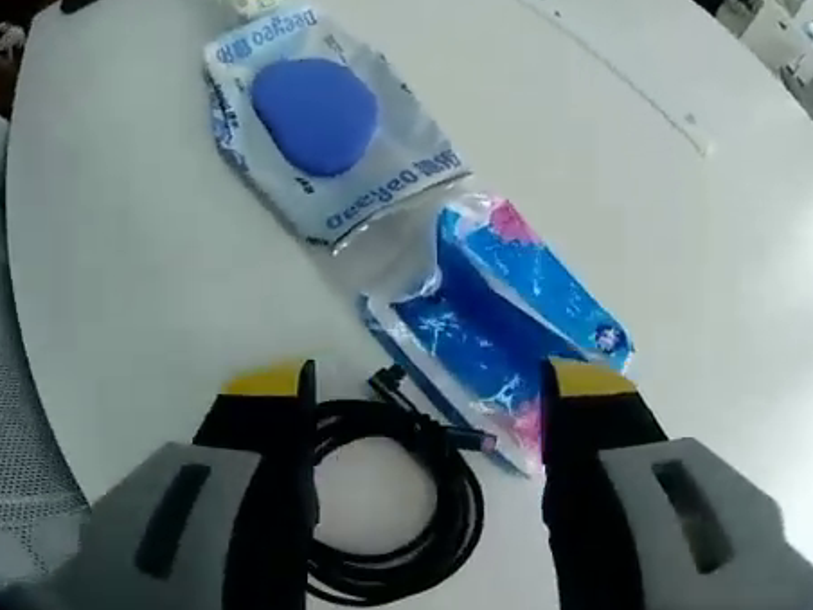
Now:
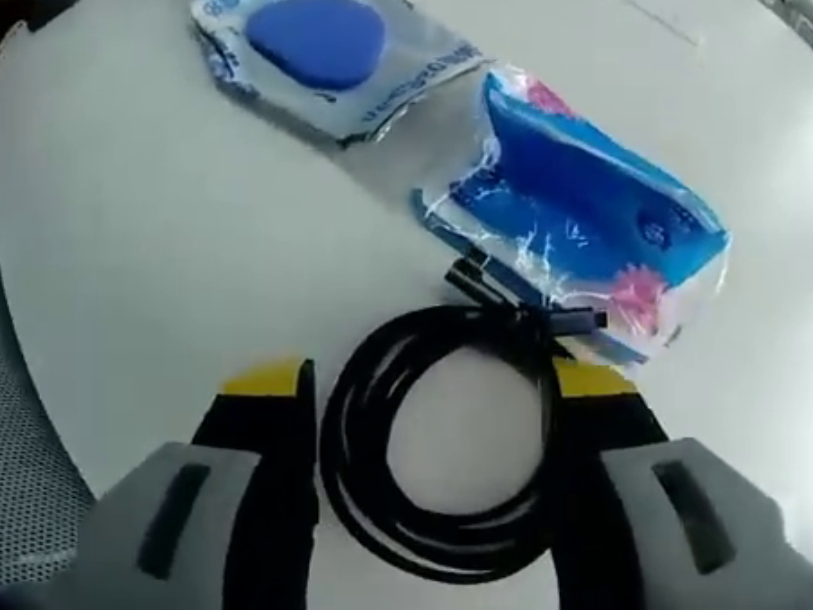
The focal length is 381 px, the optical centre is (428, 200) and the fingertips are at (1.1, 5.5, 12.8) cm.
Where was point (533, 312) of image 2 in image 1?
[432, 427]
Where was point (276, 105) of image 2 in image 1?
[259, 186]
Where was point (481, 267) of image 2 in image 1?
[398, 380]
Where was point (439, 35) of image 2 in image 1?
[428, 130]
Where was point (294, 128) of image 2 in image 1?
[272, 210]
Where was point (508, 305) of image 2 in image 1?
[415, 413]
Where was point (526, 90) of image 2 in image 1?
[488, 212]
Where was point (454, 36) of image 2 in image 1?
[440, 136]
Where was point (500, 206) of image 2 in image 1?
[431, 328]
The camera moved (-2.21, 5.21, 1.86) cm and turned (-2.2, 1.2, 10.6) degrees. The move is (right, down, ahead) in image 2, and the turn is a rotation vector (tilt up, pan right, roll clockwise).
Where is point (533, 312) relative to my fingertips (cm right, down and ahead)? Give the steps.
Match in image 1: (432, 427)
Lens distortion: too large to triangulate
Depth ≈ 13.4 cm
Right of the camera ≈ 3.9 cm
Down from the camera ≈ 4.2 cm
From the fingertips = (right, down, depth) - fingertips = (3.9, 4.2, 13.4) - (1.1, 5.5, 12.8) = (2.8, -1.3, 0.6) cm
If I closed now, would that point be between the fingertips? maybe
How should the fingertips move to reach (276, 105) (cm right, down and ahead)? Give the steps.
Match in image 1: (259, 186)
Lens distortion: too large to triangulate
Depth ≈ 18.7 cm
Right of the camera ≈ -8.1 cm
Down from the camera ≈ -5.1 cm
From the fingertips = (right, down, depth) - fingertips = (-8.1, -5.1, 18.7) - (1.1, 5.5, 12.8) = (-9.2, -10.6, 5.9) cm
If I closed now, would that point be between the fingertips? no
